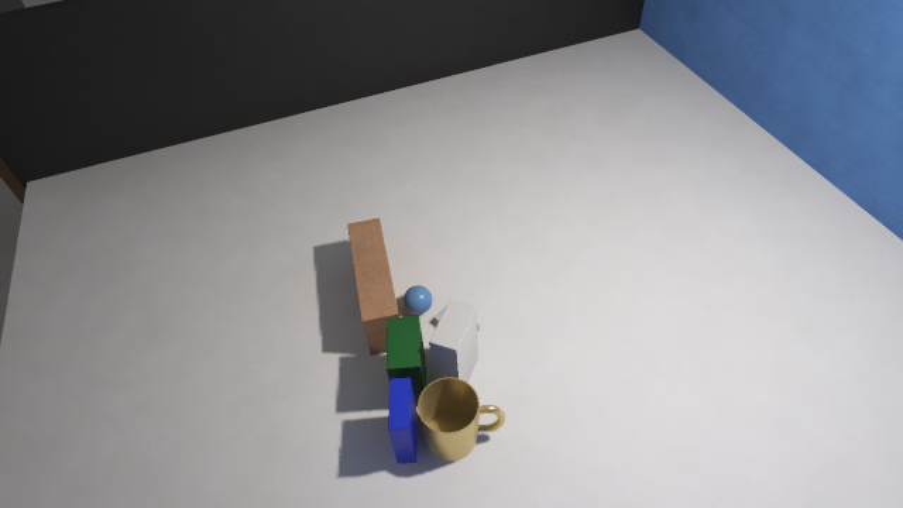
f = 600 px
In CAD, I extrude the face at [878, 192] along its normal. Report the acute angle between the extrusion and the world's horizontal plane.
0 degrees
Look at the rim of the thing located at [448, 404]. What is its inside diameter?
69 mm
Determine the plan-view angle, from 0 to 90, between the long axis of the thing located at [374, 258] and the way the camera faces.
9 degrees
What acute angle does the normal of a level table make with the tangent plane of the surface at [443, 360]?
0 degrees
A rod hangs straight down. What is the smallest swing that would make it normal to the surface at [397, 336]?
0 degrees
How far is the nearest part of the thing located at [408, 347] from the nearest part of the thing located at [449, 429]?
19 mm
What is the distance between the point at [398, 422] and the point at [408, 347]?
96 mm
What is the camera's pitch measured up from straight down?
42 degrees
